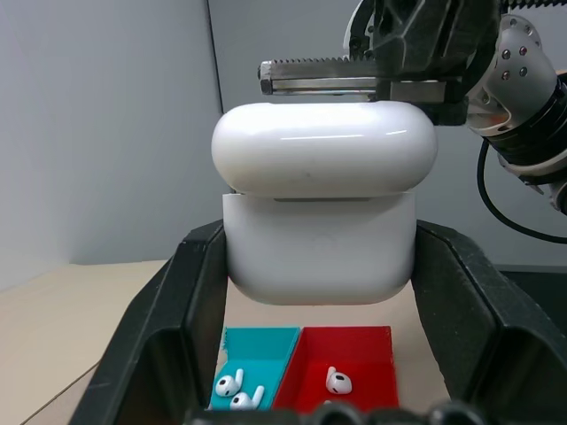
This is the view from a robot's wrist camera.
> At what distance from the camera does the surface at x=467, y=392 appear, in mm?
The surface at x=467, y=392 sits about 65 mm away.
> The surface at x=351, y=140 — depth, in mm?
Its depth is about 71 mm.
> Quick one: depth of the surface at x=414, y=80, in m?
The surface at x=414, y=80 sits about 0.098 m away.
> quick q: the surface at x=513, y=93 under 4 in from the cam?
No
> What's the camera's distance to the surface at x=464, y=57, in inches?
Approximately 3.6 in.
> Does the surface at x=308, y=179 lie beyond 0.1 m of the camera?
No
